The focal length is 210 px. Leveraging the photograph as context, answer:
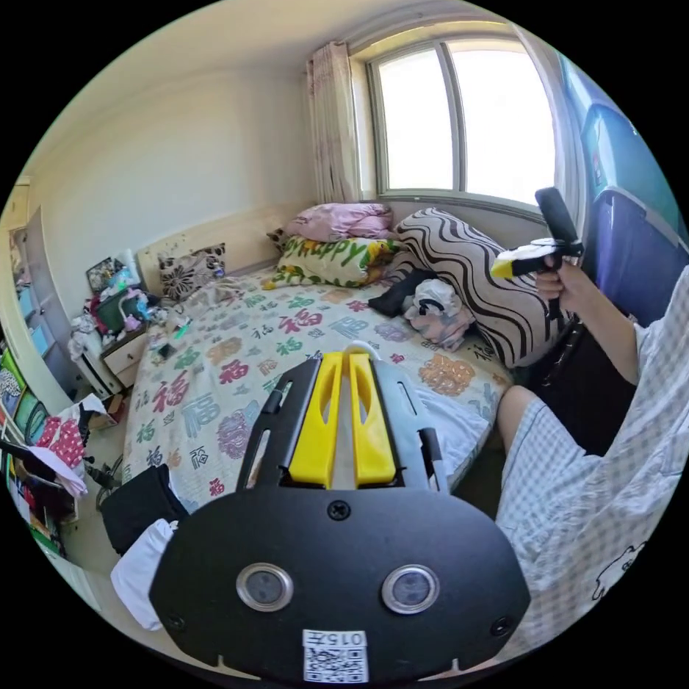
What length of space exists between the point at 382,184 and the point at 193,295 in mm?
2479

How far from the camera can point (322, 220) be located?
1784 millimetres

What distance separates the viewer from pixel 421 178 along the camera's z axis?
1708 millimetres

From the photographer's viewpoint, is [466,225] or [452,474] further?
[466,225]

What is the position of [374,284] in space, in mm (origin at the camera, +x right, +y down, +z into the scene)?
(262, -515, 1731)

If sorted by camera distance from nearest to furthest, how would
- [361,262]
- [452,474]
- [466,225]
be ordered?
[452,474] < [466,225] < [361,262]

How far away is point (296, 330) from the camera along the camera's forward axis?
123.9 centimetres

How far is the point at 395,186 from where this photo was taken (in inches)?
78.81

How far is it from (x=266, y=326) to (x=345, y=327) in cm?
53.8

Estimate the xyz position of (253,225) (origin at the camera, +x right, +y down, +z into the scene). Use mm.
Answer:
(-1225, -1594, 2365)

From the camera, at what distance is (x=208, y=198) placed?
190.4cm

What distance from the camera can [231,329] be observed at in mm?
1360

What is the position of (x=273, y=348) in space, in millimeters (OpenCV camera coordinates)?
(-396, 22, 1118)

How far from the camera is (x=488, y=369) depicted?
846 millimetres

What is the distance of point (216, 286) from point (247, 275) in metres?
0.634

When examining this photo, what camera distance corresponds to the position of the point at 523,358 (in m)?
0.726

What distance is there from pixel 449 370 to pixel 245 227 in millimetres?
2847

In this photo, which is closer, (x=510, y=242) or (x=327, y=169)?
(x=510, y=242)

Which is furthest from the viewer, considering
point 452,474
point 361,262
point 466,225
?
point 361,262

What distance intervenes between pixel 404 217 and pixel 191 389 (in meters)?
2.220

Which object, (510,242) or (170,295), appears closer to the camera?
(510,242)

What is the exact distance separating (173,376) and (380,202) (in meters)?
2.422

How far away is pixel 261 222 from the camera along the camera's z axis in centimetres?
241.4
